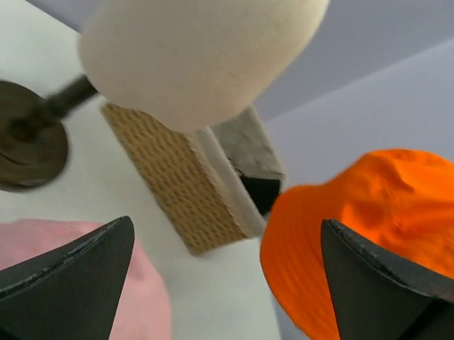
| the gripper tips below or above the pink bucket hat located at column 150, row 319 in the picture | above |
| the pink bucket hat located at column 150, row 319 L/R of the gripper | left |
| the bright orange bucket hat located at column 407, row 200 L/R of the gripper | right |
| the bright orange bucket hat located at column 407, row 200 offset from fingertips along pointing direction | 6cm |
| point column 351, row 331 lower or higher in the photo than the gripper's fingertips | lower |
